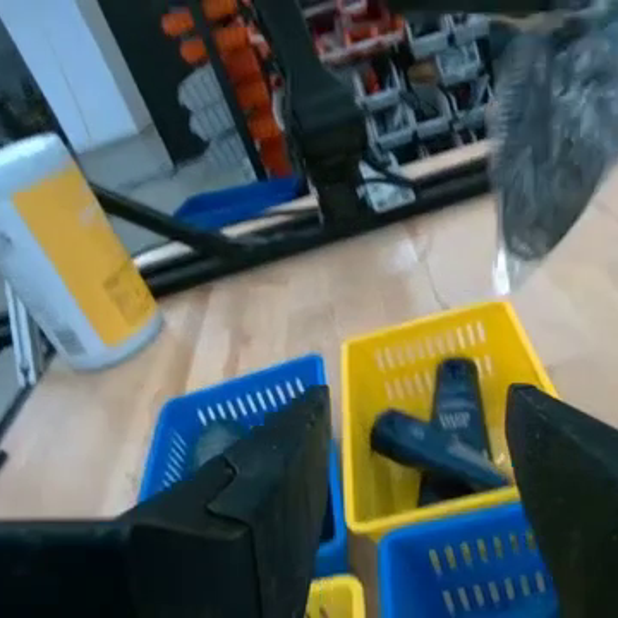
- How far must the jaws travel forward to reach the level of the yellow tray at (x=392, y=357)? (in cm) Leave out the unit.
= 24
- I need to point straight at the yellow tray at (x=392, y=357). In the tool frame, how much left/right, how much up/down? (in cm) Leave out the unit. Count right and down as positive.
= (1, 10)
